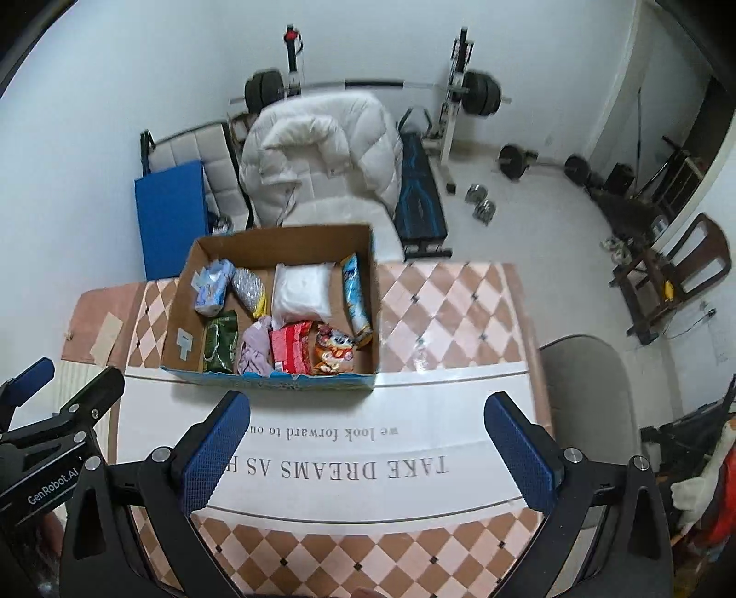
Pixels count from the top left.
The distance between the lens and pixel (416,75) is 1316 mm.
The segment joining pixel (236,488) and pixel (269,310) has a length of 311 mm.
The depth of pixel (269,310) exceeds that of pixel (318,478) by 116 mm.
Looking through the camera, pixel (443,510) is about 339 mm away.
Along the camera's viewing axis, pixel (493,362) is 445 mm out.
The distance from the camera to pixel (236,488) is 348 mm.
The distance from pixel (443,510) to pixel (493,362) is 257 mm.
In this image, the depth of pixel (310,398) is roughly 420 mm.
